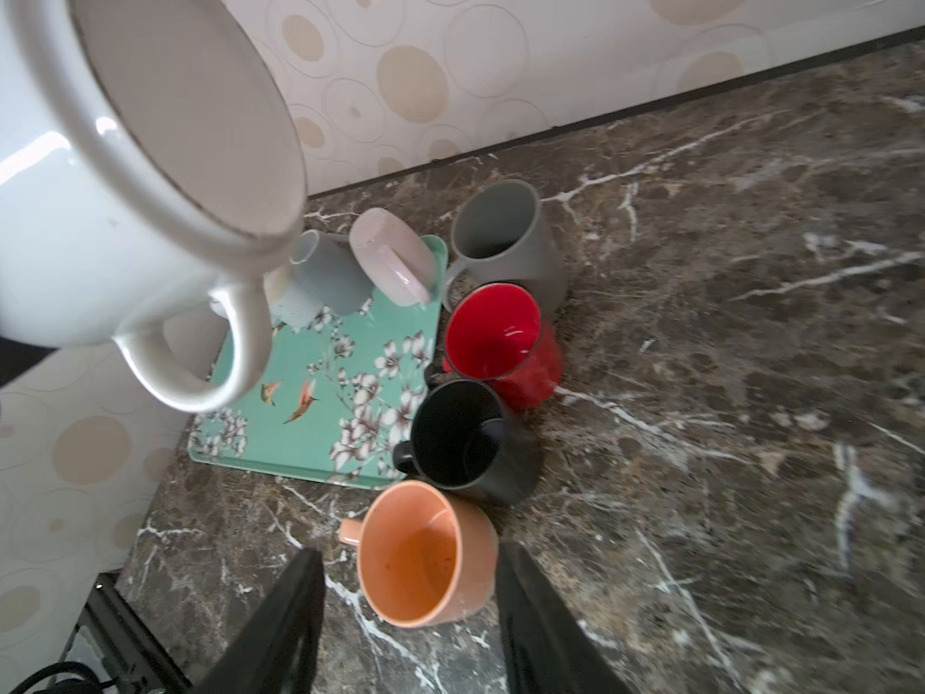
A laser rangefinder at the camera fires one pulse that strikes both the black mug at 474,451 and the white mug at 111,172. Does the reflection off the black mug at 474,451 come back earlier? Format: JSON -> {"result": "no"}
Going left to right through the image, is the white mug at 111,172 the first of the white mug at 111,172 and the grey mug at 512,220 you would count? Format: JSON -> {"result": "yes"}
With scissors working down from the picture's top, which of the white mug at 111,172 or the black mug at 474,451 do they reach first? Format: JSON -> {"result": "the white mug"}
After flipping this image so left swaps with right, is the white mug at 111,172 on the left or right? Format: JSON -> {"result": "right"}
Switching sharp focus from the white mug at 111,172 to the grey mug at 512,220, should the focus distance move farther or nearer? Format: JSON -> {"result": "farther"}
